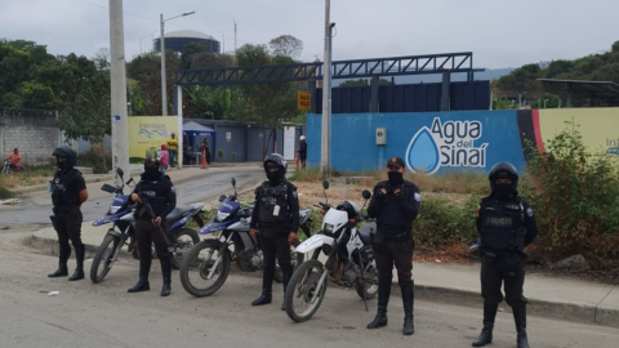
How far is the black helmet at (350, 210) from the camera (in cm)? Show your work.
Edge pixels: (340, 202), (359, 216)
Actual size ≈ 25.9 cm
Size in pixels = √((359 - 340)² + (216 - 202)²) = 24 px
Focal length ≈ 620 px
Distance = focal length × actual size / size in pixels = 620 × 25.9 / 24 = 669.1 cm
